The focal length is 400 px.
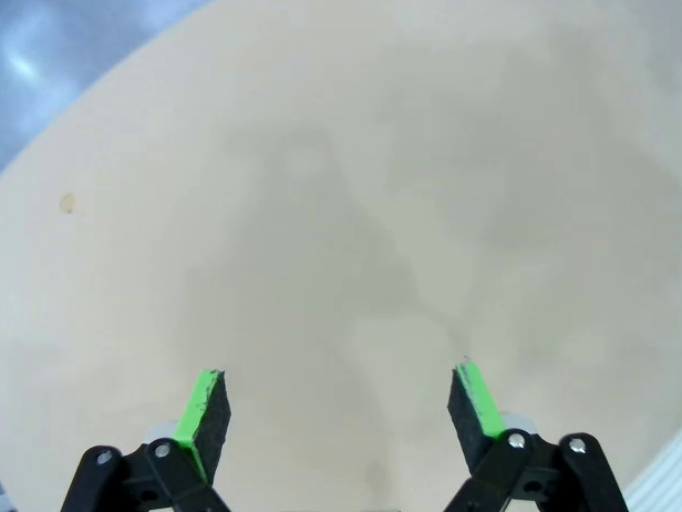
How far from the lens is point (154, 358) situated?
280 millimetres

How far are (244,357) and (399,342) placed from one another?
4.40 inches

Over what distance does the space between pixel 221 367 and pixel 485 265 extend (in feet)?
0.679

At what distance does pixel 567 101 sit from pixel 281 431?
360mm

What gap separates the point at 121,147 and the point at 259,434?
0.264 meters

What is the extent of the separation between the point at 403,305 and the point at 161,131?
0.243 metres

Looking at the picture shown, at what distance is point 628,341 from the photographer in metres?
0.270

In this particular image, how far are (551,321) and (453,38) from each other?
0.252m

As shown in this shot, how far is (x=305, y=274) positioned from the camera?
285 millimetres

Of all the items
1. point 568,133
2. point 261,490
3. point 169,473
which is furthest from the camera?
point 568,133

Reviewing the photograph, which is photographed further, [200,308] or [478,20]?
[478,20]

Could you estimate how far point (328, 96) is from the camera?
0.304 meters

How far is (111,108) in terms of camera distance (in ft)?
1.029

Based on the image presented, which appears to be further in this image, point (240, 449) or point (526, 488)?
point (240, 449)

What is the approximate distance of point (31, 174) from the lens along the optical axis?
308 mm

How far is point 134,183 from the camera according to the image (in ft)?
0.985

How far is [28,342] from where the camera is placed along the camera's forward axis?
284 mm

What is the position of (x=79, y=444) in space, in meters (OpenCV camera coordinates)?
(-0.229, 0.163, 0.270)

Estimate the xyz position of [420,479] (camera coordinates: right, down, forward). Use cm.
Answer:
(5.9, 16.5, 26.3)

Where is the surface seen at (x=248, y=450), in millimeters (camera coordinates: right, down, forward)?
(-69, 144, 269)

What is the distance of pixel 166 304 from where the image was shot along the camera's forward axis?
28.6cm

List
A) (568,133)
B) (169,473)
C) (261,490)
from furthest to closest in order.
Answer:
1. (568,133)
2. (261,490)
3. (169,473)

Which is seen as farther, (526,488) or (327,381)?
(327,381)
